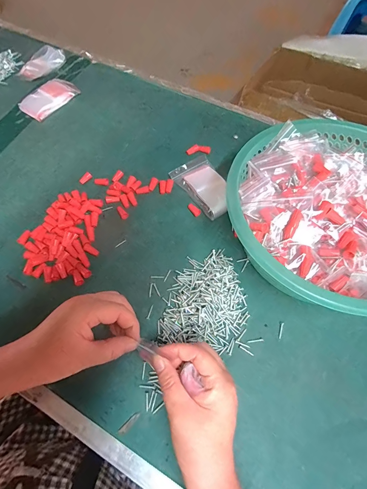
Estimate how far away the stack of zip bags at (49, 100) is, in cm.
54.5
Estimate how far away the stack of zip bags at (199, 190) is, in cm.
44.0
